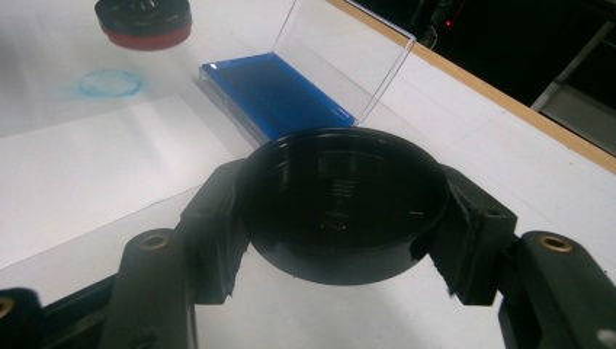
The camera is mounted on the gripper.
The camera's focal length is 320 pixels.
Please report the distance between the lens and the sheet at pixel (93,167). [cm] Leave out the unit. 21.2
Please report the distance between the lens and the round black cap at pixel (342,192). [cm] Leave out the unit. 11.8
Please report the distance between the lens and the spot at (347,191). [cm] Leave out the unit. 11.8
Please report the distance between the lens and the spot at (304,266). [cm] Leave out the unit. 7.5
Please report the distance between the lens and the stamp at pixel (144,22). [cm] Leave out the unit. 17.5
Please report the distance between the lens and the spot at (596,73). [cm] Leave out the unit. 126.7
